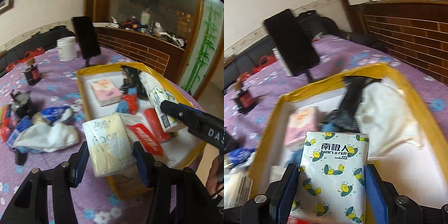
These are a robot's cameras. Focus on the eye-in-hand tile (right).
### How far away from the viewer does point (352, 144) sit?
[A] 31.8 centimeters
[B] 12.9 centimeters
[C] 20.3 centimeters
[B] 12.9 centimeters

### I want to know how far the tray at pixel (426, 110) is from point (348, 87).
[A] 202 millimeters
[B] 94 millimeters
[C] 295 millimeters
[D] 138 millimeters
[D] 138 millimeters

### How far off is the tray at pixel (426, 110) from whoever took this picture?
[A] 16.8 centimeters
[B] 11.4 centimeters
[A] 16.8 centimeters

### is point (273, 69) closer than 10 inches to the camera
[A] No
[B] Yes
[A] No

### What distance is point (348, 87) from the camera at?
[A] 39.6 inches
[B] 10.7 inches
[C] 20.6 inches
[B] 10.7 inches

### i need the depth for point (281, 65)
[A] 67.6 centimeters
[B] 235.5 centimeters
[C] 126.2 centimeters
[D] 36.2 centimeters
[A] 67.6 centimeters

